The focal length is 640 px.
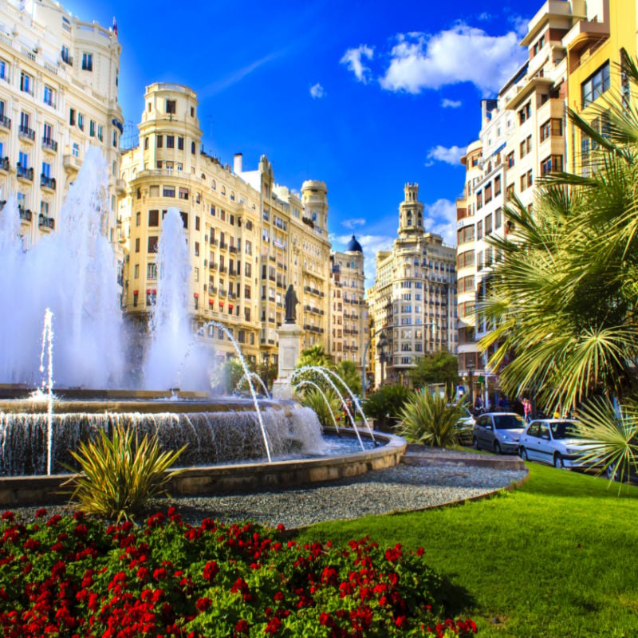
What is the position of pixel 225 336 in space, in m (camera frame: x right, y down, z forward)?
(-9.47, 1.73, 64.81)

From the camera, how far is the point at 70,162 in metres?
46.7

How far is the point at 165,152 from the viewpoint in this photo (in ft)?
195

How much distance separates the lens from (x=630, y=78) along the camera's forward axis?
951 cm

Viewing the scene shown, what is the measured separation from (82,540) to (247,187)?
6863 centimetres

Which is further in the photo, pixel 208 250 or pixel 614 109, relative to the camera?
pixel 208 250

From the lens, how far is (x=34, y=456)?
424 inches

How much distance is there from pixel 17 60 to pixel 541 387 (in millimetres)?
44543

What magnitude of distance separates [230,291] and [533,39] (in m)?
37.1

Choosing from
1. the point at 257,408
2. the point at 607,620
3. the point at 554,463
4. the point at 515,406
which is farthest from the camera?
the point at 515,406

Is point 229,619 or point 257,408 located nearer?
point 229,619

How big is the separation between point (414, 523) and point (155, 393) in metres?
11.3

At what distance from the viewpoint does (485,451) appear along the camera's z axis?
21625 mm

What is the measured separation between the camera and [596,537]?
24.2 ft

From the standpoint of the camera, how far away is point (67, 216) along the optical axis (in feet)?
96.0

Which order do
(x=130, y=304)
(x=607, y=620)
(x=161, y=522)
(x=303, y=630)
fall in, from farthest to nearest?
(x=130, y=304)
(x=161, y=522)
(x=607, y=620)
(x=303, y=630)

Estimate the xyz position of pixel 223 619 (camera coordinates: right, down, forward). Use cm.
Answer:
(-58, 184, 392)

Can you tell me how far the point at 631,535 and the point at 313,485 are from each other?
4.85 metres

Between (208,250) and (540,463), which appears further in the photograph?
(208,250)

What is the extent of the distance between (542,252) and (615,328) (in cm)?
249

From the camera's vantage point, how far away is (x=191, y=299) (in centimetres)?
5919

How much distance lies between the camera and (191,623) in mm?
3869

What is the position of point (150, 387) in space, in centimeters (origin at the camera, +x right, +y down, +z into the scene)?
(-780, 315, 2966)
